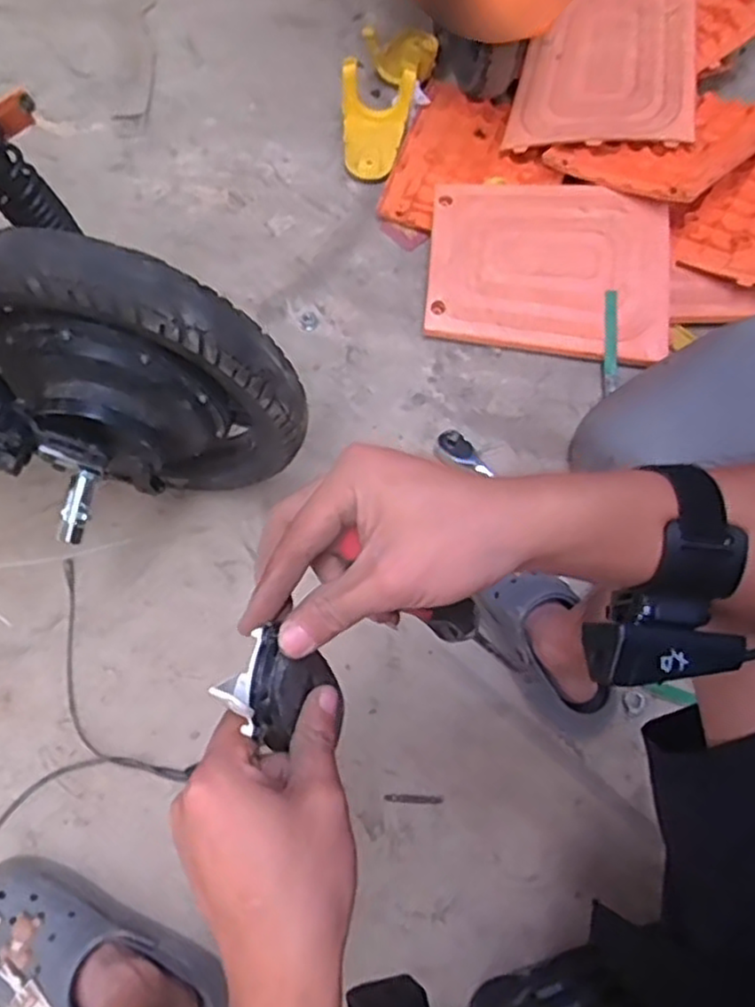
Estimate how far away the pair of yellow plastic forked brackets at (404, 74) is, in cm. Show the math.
Edge pixels: (418, 30), (355, 179)
Physical size ≈ 26.2 cm
Size in pixels = sqrt((418 - 355)^2 + (179 - 30)^2) = 162 px
Focal length ≈ 710 px
Distance from the camera = focal length * physical size / size in pixels = 710 * 26.2 / 162 = 114.8 cm
